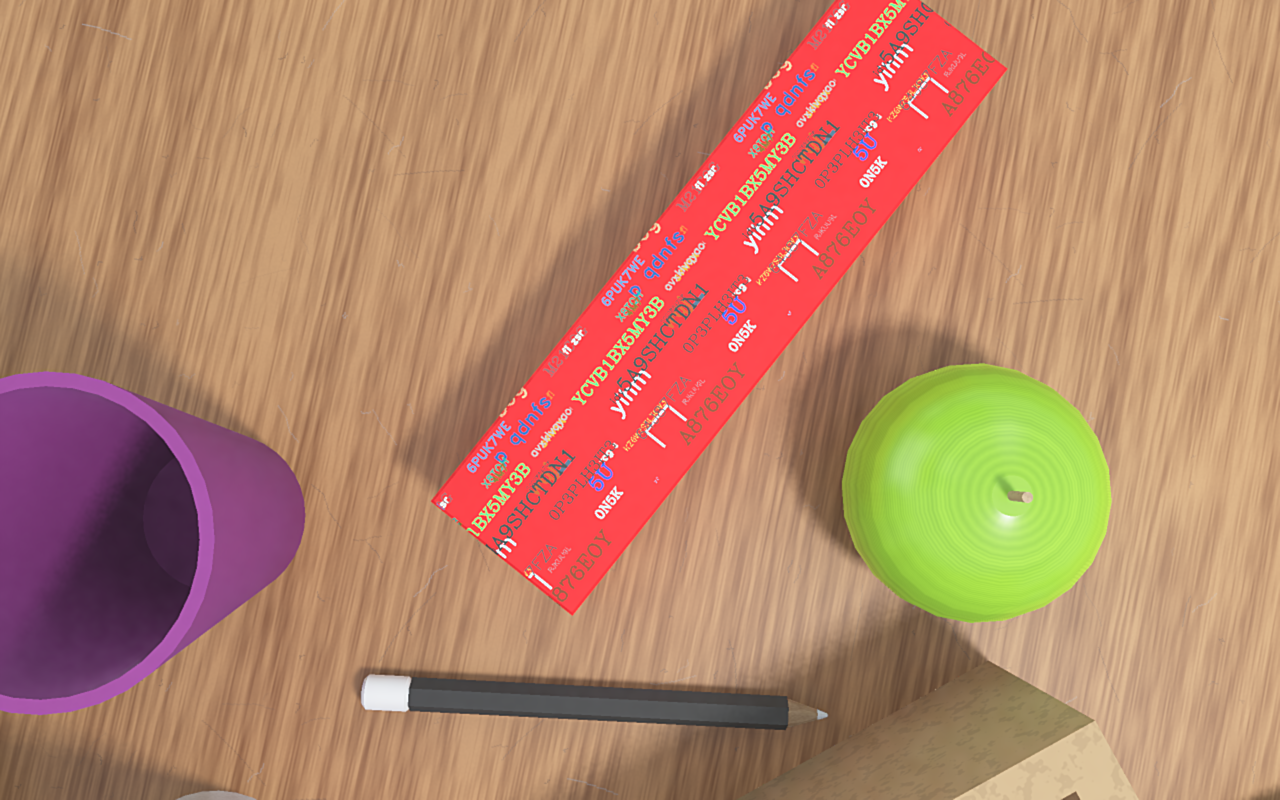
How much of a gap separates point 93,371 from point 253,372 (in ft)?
0.15

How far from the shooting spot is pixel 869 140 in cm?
29.9

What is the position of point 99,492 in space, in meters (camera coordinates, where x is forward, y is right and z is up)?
(0.299, -0.144, -0.025)

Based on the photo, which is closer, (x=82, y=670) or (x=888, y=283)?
(x=82, y=670)

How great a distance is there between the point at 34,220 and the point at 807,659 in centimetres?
26.2

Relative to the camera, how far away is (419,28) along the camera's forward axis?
13.17 inches

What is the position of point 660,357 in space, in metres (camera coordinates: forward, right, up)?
(0.295, 0.005, 0.011)

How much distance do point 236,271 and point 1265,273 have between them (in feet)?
1.00

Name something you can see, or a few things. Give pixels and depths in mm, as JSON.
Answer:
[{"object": "pencil", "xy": [584, 702], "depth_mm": 316}]

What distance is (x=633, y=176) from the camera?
13.10 inches

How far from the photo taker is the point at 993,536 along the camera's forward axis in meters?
0.27

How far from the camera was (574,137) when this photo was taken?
13.12 inches

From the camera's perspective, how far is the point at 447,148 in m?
0.33

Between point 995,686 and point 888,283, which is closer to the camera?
point 995,686

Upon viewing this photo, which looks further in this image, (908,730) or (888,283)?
(888,283)

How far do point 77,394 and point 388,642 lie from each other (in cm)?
12.2

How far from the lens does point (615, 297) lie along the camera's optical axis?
29.6 centimetres

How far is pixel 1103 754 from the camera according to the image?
251 millimetres
